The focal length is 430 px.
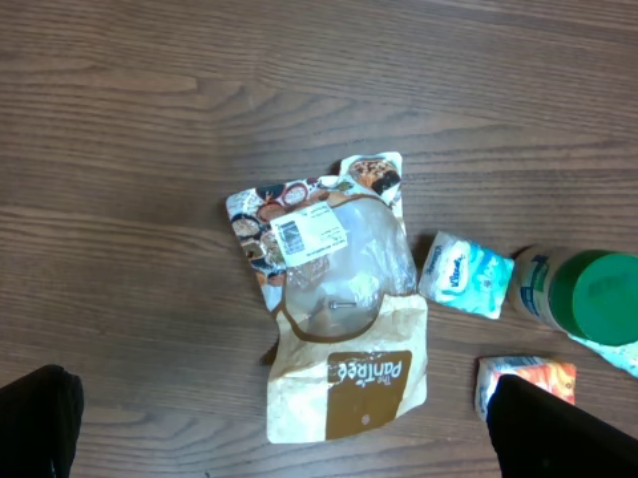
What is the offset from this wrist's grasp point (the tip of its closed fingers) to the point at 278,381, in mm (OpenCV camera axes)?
(-21, 72, 224)

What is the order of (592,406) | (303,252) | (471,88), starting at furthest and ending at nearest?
(592,406) → (471,88) → (303,252)

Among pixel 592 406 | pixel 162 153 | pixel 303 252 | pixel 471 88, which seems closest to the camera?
pixel 303 252

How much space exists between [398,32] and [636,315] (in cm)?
27.8

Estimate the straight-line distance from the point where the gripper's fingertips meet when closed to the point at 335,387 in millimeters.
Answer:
242

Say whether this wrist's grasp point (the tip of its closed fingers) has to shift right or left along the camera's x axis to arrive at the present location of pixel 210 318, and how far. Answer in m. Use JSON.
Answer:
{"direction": "left", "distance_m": 0.083}

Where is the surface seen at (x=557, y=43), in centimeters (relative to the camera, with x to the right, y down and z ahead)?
(20.4, -16.9, 38.7)

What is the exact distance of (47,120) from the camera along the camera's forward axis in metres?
0.334

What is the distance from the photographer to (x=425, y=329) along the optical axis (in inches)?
15.13

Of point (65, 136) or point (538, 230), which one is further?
point (538, 230)

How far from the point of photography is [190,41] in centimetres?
34.6

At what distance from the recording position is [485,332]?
0.393m

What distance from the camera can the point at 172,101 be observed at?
346 mm

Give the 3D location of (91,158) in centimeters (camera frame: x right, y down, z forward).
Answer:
(-18.8, -6.6, 34.0)

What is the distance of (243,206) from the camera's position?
30.5cm

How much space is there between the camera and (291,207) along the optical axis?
31.5 centimetres

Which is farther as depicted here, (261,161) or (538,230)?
(538,230)

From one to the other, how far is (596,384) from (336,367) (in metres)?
0.254

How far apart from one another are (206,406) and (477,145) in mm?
324

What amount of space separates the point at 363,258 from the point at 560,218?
18.7cm

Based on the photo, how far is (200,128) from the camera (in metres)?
0.350

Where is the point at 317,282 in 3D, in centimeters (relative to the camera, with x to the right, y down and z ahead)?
(-0.2, 3.4, 34.5)

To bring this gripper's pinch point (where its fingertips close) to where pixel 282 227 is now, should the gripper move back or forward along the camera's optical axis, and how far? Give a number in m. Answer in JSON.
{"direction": "forward", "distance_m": 0.216}

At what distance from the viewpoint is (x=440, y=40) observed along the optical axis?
0.374 meters

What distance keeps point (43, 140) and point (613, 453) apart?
396mm

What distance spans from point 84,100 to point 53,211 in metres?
0.095

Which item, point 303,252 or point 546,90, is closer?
point 303,252
